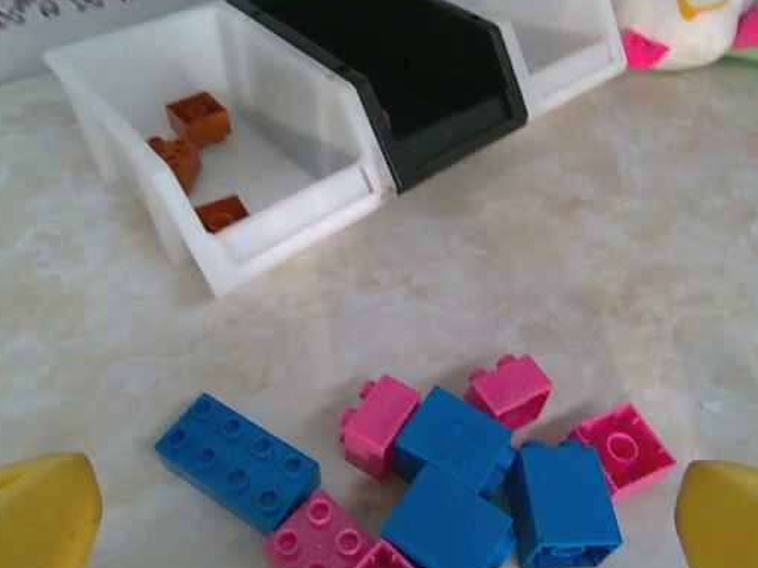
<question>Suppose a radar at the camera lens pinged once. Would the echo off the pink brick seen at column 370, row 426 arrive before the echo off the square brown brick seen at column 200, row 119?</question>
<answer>yes</answer>
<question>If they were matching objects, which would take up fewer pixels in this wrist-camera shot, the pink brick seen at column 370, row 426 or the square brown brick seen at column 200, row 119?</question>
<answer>the square brown brick</answer>
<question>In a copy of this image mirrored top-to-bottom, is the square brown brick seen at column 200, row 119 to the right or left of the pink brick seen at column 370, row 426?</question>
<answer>left</answer>
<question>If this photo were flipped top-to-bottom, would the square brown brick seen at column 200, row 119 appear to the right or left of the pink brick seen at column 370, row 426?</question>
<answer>left</answer>
